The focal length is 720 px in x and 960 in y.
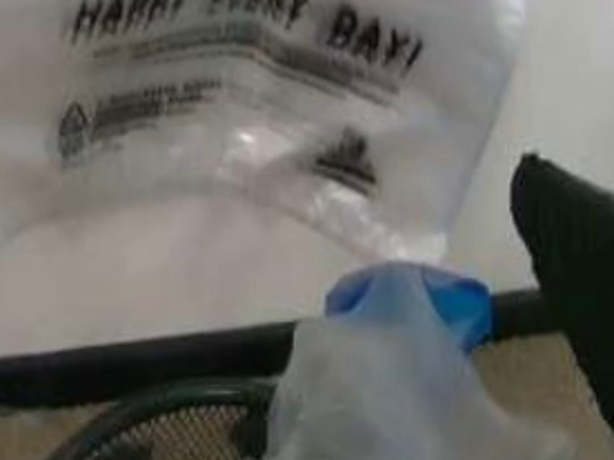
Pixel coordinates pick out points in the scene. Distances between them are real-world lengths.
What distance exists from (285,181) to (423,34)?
118 millimetres

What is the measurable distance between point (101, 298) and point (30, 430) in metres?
0.107

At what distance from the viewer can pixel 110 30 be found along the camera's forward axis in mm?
385

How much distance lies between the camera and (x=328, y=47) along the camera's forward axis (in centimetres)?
43.9

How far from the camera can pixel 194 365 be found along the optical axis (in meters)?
0.613

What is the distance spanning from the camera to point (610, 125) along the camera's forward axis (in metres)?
0.670

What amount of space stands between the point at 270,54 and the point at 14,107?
160 millimetres

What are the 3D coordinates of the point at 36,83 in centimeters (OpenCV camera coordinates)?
(-14.8, -6.0, 37.5)

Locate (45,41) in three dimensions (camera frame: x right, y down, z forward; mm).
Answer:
(-139, -76, 363)

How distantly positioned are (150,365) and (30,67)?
0.894ft

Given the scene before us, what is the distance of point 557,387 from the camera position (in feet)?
2.573

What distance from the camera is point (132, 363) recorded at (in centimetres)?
58.3

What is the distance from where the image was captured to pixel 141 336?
58.0cm

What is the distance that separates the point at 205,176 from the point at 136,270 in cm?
8.6

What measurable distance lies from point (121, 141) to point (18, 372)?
7.47 inches

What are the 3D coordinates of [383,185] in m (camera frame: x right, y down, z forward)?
(0.046, -0.022, 0.473)

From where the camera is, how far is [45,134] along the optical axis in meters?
0.399

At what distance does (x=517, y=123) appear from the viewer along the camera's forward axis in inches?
24.30
